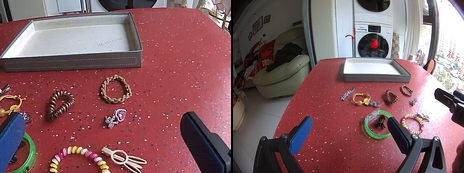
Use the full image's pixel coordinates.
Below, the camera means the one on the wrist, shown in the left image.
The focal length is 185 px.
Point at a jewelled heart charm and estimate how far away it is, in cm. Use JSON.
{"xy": [116, 117], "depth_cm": 24.3}
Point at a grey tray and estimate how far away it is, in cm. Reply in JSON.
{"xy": [74, 62], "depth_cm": 34.4}
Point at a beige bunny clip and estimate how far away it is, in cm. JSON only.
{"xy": [125, 159], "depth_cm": 19.3}
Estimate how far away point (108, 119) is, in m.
0.24
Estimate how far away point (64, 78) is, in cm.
33.6
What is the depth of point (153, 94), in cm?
28.6
